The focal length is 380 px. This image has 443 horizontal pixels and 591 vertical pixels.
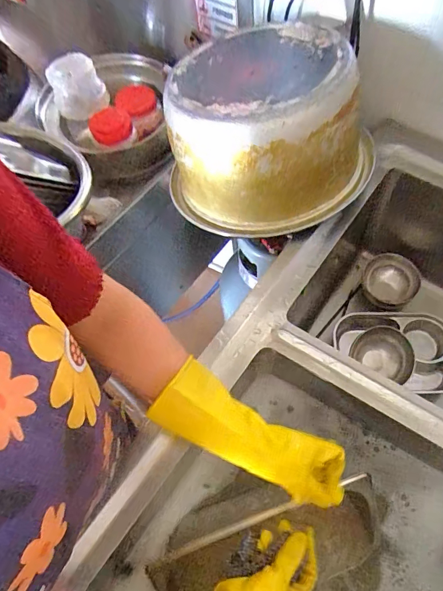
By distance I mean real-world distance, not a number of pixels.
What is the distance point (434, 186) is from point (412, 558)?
65.7 cm

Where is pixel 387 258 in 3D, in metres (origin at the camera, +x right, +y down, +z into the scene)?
(0.393, -0.077, 0.883)

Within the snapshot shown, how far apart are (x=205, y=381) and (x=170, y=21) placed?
94.2 cm

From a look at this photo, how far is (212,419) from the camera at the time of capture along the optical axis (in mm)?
399

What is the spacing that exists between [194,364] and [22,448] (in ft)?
0.70

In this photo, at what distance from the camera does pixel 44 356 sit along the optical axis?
288 mm

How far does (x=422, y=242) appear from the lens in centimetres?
85.1

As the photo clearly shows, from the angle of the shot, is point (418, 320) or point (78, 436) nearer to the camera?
point (78, 436)

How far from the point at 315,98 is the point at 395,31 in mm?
265

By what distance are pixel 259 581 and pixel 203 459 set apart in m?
0.24

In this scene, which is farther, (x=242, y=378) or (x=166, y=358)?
(x=242, y=378)

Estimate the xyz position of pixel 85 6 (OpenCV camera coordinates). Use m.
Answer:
(-0.341, -0.729, 1.236)

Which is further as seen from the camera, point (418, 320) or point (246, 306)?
point (418, 320)

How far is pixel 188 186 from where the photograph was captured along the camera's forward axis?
28.99 inches

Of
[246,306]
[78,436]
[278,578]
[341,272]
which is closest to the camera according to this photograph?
[78,436]

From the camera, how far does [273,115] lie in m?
0.58

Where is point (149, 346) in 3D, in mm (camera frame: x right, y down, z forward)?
(-78, 62, 431)

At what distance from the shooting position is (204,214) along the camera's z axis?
74.1 centimetres

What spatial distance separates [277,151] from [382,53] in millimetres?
319

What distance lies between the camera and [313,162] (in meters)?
0.64

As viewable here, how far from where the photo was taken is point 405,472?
1.783ft

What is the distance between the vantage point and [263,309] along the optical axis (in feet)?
2.05

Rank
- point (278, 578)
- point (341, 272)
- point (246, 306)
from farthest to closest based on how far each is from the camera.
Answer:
point (341, 272) → point (246, 306) → point (278, 578)
